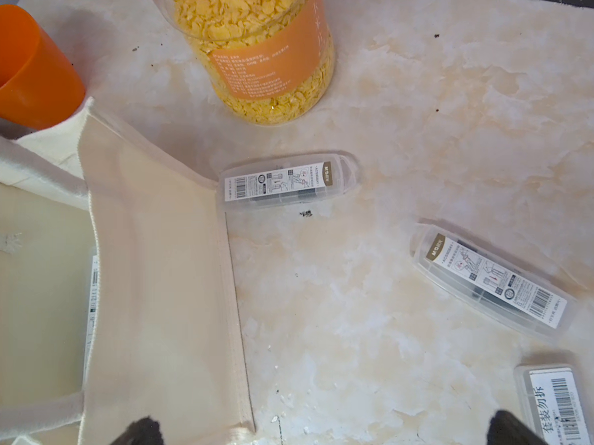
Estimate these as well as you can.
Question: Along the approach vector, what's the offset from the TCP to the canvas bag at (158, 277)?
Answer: Still 14.6 cm.

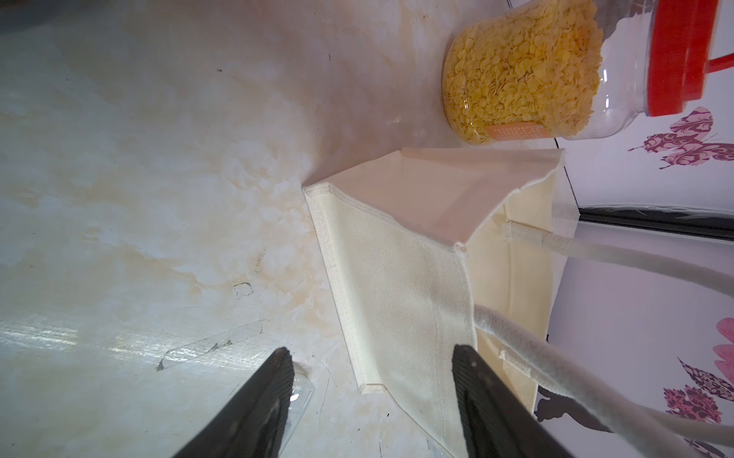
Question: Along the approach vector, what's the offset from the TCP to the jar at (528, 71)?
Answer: Still 21.0 cm.

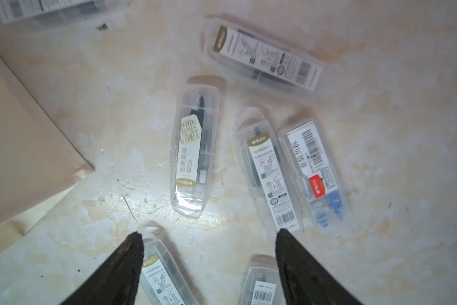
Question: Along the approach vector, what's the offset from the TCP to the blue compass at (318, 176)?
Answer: Still 10.4 cm.

